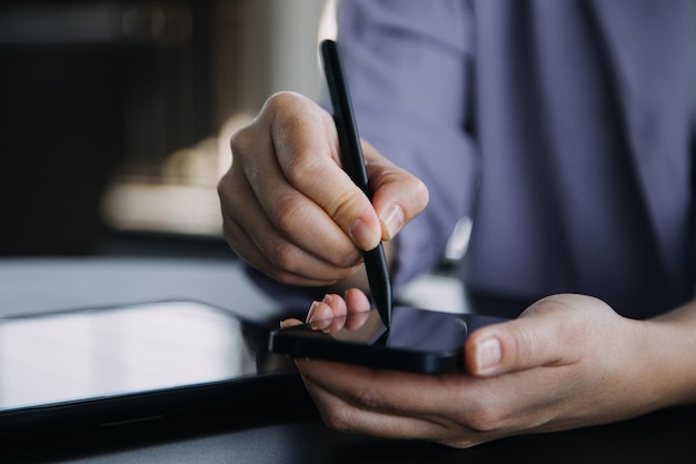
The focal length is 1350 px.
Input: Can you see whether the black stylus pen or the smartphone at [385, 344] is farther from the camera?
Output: the black stylus pen
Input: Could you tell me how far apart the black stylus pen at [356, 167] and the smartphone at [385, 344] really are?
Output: 5.8 in
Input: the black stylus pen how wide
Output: 0.4 in
